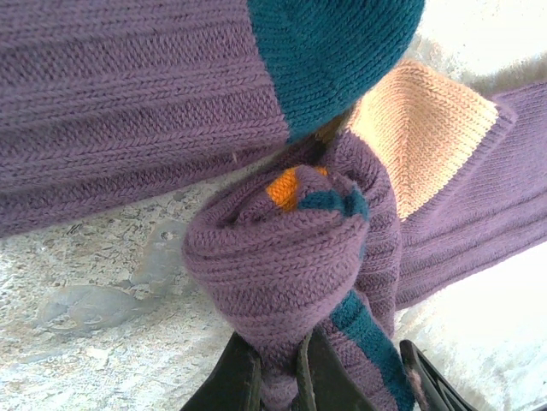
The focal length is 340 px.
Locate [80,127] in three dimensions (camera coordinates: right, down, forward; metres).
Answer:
(-0.036, -0.015, 0.063)

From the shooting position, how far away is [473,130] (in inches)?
4.29

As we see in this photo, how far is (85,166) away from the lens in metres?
0.065

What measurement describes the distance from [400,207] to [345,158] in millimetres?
34

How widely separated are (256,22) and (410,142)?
67mm

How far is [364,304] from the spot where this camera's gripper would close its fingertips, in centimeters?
2.6

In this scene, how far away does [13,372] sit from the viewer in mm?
87

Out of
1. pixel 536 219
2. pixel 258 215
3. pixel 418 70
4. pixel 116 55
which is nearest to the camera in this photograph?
pixel 116 55

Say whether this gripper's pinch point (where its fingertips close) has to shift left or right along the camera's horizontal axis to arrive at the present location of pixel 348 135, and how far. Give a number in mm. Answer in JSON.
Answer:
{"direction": "right", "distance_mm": 20}

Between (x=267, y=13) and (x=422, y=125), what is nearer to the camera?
(x=267, y=13)

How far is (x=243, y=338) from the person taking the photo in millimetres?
72

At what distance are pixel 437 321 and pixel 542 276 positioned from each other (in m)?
0.096

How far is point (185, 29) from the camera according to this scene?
0.214 ft

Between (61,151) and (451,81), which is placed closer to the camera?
(61,151)

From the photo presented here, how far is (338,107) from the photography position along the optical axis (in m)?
0.075

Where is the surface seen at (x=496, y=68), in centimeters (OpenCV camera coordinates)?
(8.3, -5.2, 12.4)

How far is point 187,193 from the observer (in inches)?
3.53

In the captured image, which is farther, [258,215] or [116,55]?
[258,215]

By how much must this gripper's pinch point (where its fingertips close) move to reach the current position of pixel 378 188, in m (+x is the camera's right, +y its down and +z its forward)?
(0.030, -0.038, 0.003)

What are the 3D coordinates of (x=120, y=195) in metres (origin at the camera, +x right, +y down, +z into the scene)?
(-0.033, -0.002, 0.073)

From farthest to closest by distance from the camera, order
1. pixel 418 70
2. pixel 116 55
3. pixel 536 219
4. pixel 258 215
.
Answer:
pixel 536 219 → pixel 418 70 → pixel 258 215 → pixel 116 55

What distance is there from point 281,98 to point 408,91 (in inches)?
2.19

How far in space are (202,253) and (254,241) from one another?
14 mm

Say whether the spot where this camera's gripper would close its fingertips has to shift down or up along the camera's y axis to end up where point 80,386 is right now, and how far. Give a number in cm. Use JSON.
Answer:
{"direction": "down", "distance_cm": 2.0}

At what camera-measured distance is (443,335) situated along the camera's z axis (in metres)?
0.182

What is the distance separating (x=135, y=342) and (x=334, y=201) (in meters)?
0.072

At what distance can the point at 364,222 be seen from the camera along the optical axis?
0.271ft
